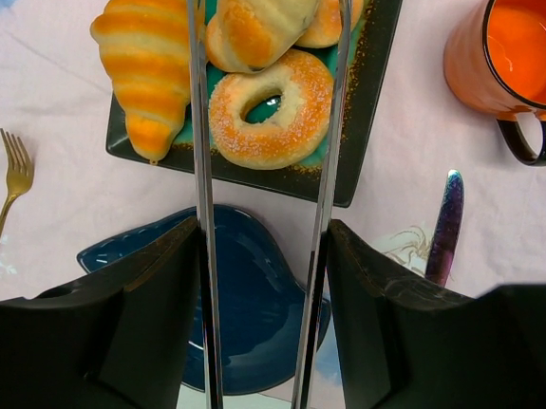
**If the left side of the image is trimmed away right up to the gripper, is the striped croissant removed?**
yes

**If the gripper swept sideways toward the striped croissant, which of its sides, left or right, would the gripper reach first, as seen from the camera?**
right

